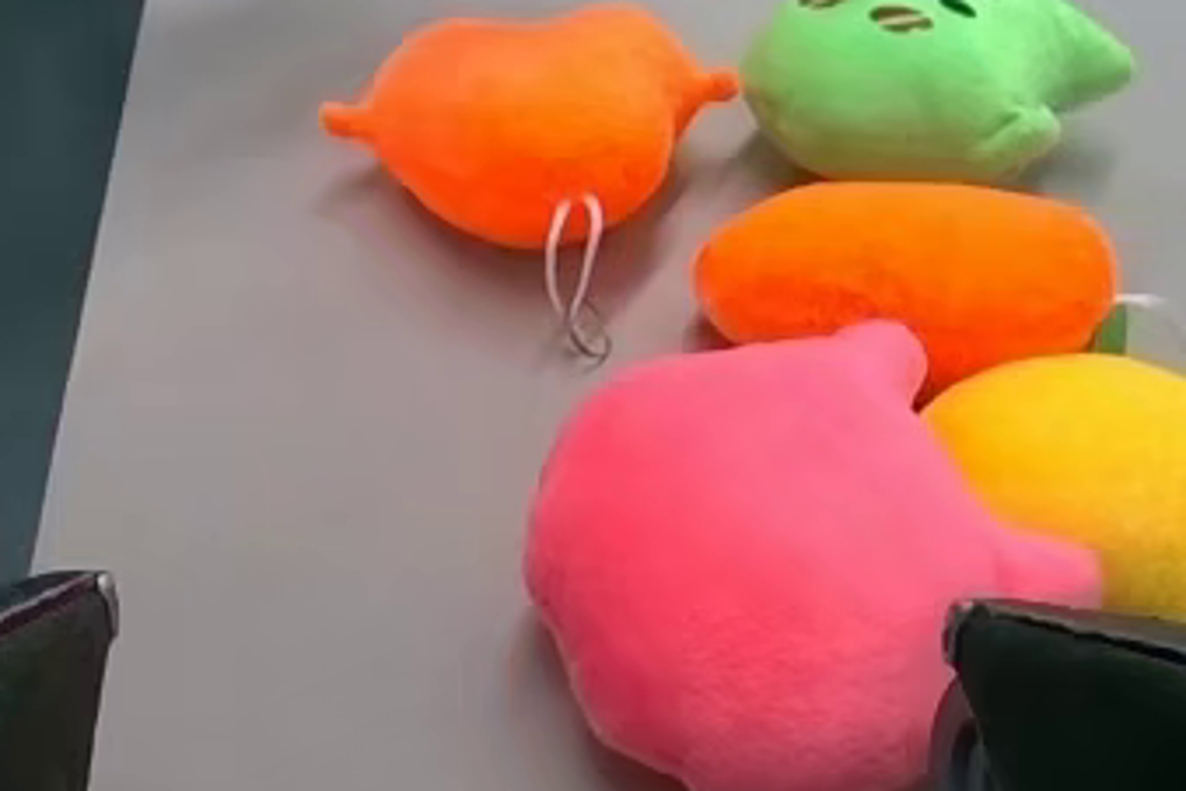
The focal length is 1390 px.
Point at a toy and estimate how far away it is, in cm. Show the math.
Location: (757, 540)
Edges: (588, 723), (932, 442)
Size in pixels = sqrt((932 - 588)^2 + (723 - 442)^2) = 444 px
Physical size: about 8.3 cm
Distance = focal length * physical size / size in pixels = 1390 * 8.3 / 444 = 26.0 cm
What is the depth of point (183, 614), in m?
0.29
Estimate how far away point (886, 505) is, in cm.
24.8
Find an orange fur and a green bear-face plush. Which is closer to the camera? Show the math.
Orange fur: at (998, 278), depth: about 31.3 cm
Green bear-face plush: at (935, 68), depth: about 36.0 cm
Compare the depths: 31.3 < 36.0
Closer: orange fur
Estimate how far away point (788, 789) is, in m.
0.24
